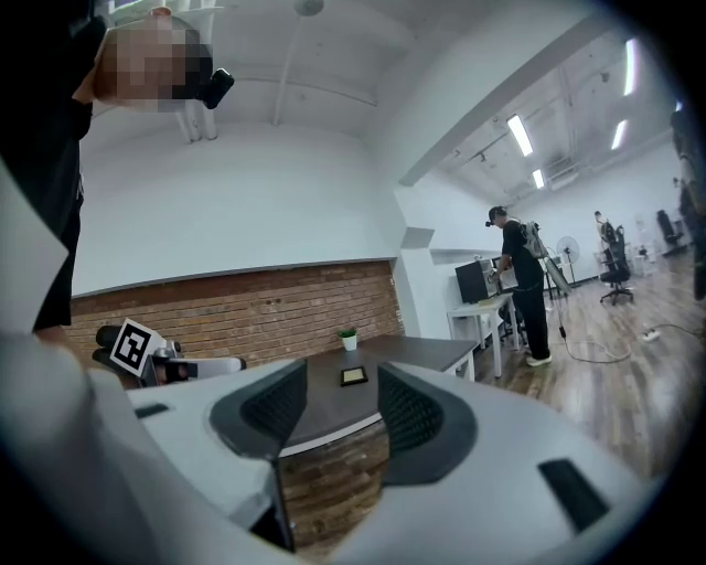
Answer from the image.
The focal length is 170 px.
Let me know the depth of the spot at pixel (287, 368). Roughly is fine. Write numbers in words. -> nine centimetres
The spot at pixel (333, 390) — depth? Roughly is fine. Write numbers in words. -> sixty-one centimetres
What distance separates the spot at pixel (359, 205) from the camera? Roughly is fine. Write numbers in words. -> one hundred forty-six centimetres
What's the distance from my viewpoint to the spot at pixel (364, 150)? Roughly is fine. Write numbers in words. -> one hundred seventy centimetres
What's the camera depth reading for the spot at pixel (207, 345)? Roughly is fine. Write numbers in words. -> ninety-one centimetres
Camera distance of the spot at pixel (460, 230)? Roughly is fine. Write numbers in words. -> two hundred twelve centimetres
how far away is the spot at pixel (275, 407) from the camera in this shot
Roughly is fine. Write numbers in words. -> six centimetres
